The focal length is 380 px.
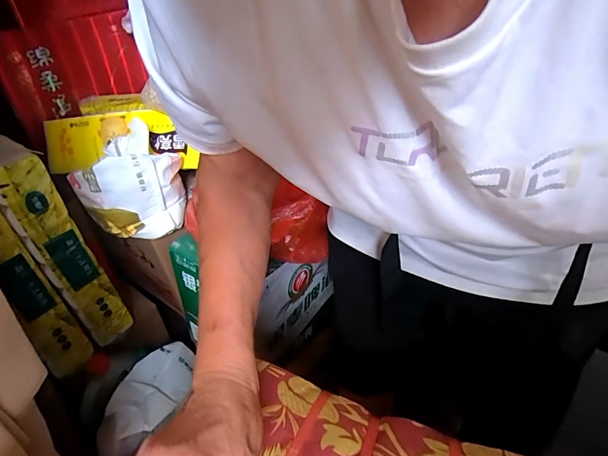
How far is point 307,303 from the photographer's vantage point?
745mm

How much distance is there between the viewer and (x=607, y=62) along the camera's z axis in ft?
0.557

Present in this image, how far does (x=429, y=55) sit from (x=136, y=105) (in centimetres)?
82.0

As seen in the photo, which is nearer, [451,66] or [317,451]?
[451,66]

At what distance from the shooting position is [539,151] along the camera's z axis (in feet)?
0.660

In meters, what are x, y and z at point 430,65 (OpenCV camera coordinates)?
(0.052, -0.067, 0.163)

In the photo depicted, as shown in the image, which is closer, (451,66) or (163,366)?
(451,66)

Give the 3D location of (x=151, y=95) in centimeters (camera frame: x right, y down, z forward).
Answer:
(-30.0, -26.0, 71.5)

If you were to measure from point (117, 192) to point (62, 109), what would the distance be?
15.19 inches

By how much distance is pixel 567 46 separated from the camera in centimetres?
16.6

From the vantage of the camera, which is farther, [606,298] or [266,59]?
[606,298]

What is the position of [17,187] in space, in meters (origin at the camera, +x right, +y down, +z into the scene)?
(-0.484, -0.068, 0.595)

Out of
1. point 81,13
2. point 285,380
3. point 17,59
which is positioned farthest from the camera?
point 81,13

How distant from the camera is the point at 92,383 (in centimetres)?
73.9

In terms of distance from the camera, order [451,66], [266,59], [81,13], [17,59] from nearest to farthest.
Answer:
[451,66]
[266,59]
[17,59]
[81,13]

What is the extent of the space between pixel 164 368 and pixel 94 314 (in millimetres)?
195

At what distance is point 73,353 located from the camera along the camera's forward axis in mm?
762

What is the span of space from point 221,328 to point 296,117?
0.166 metres

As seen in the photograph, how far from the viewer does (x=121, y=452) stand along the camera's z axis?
0.631 metres

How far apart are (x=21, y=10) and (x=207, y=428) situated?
2.986 feet

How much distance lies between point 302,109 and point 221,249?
5.67 inches

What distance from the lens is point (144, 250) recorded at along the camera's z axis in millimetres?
810

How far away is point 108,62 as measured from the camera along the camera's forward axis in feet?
2.920
